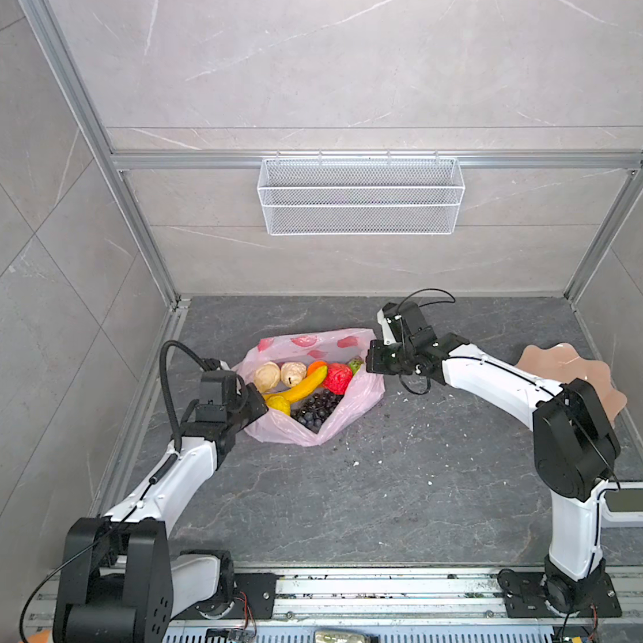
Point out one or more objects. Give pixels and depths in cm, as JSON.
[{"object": "white wire mesh basket", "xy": [317, 205], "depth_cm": 95.2}]
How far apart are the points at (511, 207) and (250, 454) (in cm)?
86.0
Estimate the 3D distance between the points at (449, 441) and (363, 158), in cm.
65.4
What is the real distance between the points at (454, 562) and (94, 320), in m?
0.890
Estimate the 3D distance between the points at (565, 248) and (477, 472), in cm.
66.2
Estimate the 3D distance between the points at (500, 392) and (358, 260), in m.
0.677
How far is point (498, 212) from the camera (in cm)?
105.9
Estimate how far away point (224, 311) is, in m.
1.198
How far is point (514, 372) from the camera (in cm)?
59.4
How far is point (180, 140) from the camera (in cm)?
91.9
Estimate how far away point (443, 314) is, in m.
1.199
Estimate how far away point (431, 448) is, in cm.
93.7
